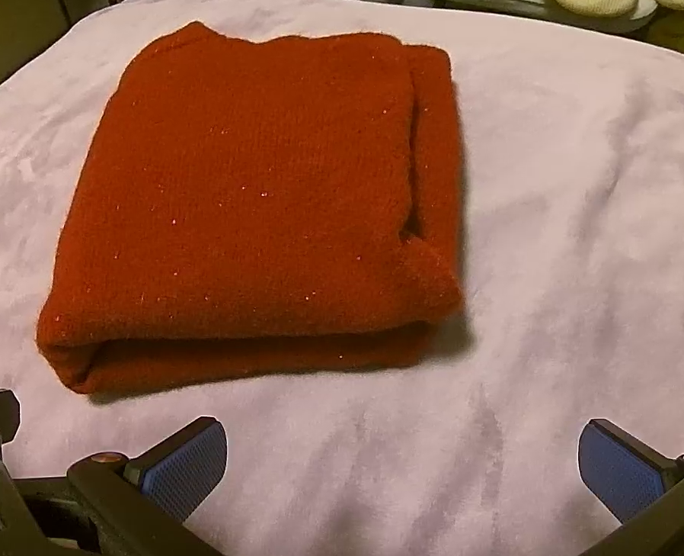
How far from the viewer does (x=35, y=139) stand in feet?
1.638

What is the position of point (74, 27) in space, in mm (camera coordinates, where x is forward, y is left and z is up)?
(684, 387, 351)

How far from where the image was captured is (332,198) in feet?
0.856

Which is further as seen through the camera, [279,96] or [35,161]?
[35,161]

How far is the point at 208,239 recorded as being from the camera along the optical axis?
0.262 m

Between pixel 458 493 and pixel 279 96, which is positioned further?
pixel 279 96

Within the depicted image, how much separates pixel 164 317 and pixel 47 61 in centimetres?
55.7

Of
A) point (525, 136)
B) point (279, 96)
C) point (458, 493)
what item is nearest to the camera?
point (458, 493)

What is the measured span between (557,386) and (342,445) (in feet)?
0.369

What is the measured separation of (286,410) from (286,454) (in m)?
0.024

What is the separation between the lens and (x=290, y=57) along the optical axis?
373mm

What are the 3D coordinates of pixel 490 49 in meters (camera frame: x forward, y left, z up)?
(0.474, -0.131, 0.209)

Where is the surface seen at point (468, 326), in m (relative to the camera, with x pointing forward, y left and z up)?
(0.301, -0.068, -0.026)

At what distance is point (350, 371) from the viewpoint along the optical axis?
295 mm

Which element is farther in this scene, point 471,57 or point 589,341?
point 471,57

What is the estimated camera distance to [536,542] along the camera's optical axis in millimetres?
224

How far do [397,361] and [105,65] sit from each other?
48.9 centimetres

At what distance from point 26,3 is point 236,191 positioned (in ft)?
6.489

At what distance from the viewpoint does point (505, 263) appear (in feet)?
1.049

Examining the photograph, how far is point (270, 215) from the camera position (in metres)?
0.264

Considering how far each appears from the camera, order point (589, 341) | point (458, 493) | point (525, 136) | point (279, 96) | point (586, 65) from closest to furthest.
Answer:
point (458, 493) → point (589, 341) → point (279, 96) → point (525, 136) → point (586, 65)

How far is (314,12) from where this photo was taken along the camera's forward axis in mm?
579

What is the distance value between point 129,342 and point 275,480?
4.04 inches
